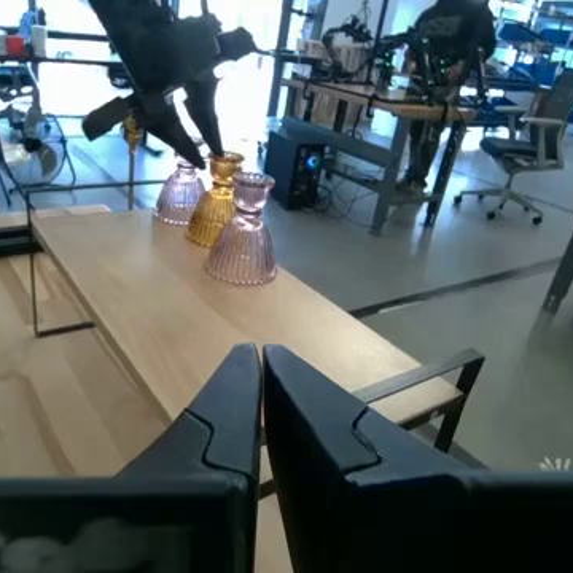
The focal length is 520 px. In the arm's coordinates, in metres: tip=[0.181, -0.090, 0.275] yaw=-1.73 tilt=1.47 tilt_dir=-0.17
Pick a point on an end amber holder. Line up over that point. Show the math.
End amber holder: pixel (215, 209)
Where the gripper would land: below the picture
Offset right in the picture ≈ -0.009 m
Offset up in the picture ≈ 0.420 m
Picture right, in the arm's axes = (cos(yaw), sin(yaw)) = (cos(-1.73), sin(-1.73)) = (-0.159, -0.987)
Picture up, in the arm's axes = (-sin(yaw), cos(yaw)) = (0.987, -0.159)
Move = offset right × picture right + offset up × picture up = -0.009 × (-0.159, -0.987) + 0.420 × (0.987, -0.159) = (0.416, -0.058) m
New position = tip + move = (0.181, -0.090) + (0.416, -0.058) = (0.597, -0.148) m
Length of the move = √(0.416² + (-0.058)²) = 0.420 m
Already lined up (within 0.02 m)? 0.420 ≥ 0.02, so no
